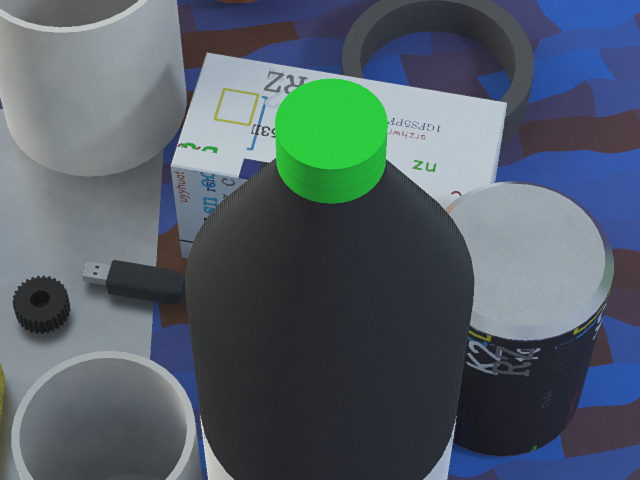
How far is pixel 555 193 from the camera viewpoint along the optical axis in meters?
0.683

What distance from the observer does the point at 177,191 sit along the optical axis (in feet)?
2.459

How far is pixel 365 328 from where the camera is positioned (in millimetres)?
482

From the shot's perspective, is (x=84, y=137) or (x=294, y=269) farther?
(x=84, y=137)

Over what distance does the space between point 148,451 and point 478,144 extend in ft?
0.634

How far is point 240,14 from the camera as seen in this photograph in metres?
0.877

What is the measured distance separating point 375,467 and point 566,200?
0.190m

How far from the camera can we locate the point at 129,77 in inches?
30.30

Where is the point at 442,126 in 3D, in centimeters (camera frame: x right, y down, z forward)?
(5.4, -5.0, 74.5)

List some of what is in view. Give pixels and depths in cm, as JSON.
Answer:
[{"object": "bottle", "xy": [329, 307], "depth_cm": 47.7}, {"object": "can", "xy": [528, 314], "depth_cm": 65.3}]

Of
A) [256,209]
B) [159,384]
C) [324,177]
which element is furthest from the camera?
[159,384]

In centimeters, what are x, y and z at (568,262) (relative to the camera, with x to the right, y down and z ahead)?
(9.7, 0.9, 66.5)

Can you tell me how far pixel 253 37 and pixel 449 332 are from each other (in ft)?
1.300

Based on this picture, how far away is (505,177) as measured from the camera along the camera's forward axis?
0.822 meters

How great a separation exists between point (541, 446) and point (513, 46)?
0.683 ft

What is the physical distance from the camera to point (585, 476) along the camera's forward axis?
0.736 meters

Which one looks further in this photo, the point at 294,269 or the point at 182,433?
the point at 182,433

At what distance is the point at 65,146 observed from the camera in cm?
80.2
